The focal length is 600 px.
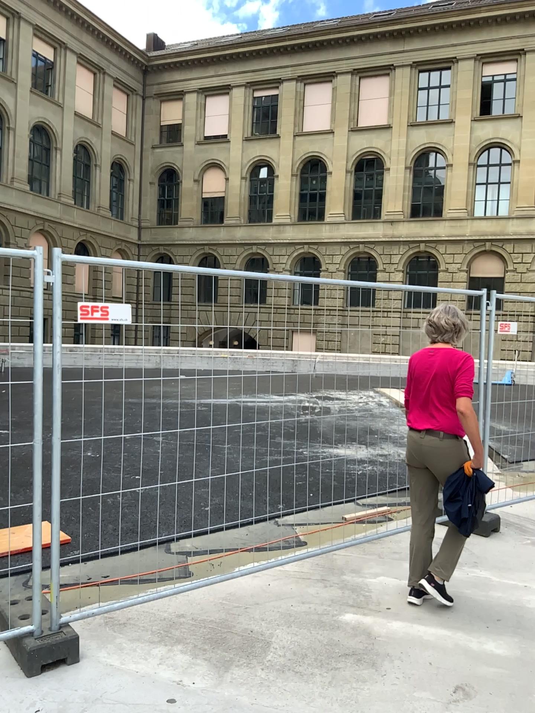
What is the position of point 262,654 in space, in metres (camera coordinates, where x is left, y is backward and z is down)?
(0.03, -2.95, 1.49)

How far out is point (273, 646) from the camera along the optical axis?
9.92ft

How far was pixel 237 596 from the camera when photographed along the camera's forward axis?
3574 mm

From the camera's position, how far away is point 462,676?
2.78 metres

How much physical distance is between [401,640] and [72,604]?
1.84 meters

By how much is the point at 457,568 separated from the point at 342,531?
946 mm

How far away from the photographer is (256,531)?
462 cm

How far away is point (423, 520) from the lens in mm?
3467

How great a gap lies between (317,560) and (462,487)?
1.23 meters

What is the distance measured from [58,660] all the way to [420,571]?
79.5 inches

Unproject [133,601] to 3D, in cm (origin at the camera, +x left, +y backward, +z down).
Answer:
(78, -346, 144)

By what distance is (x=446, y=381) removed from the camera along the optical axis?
11.2 feet

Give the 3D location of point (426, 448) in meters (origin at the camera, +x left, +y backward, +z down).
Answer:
(-0.90, -3.38, 0.53)

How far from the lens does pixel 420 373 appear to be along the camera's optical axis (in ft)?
11.3

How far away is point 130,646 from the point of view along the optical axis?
2992 millimetres

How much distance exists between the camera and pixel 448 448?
3.39m
